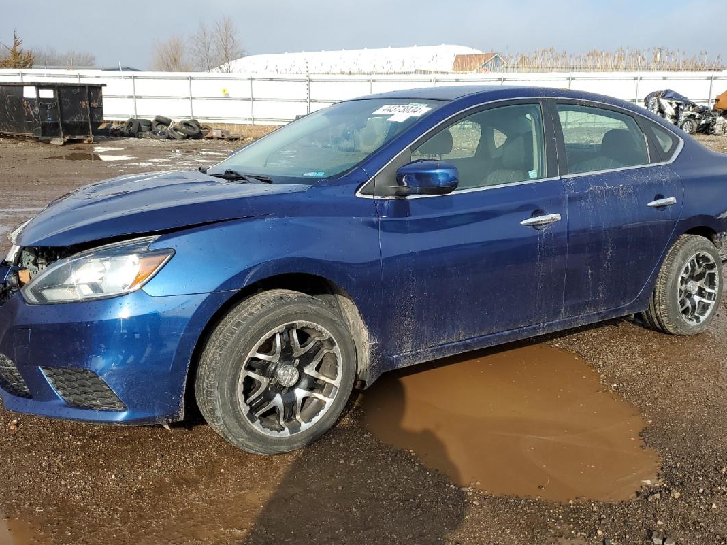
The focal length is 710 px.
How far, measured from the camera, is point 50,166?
53.2 ft

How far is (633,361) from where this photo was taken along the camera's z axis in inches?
183

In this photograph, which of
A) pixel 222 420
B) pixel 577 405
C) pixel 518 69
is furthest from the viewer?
pixel 518 69

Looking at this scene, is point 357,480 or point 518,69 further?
point 518,69

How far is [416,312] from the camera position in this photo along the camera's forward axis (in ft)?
12.0

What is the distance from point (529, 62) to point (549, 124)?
120 ft

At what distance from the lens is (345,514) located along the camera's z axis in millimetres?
2917

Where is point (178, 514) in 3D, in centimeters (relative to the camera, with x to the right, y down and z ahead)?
(-76, 99, 293)

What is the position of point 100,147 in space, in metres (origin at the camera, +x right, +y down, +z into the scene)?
(-7.75, -3.67, 21.25)

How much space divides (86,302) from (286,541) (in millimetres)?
1269

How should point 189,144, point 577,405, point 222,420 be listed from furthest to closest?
point 189,144, point 577,405, point 222,420

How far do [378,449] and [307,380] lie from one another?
1.59 feet

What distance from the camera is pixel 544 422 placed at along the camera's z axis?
148 inches

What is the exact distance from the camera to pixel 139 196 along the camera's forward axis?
11.9 ft

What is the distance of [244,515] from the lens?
292 cm

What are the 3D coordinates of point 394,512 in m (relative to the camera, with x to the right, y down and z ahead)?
(0.13, 0.99, 2.93)

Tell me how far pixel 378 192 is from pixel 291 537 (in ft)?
5.47

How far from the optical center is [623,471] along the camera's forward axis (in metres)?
3.26

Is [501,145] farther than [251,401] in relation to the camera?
Yes

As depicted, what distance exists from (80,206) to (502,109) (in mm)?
2369

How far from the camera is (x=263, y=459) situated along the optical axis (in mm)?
3366

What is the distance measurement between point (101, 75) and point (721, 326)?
2863 cm

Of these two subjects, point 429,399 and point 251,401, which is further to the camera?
point 429,399
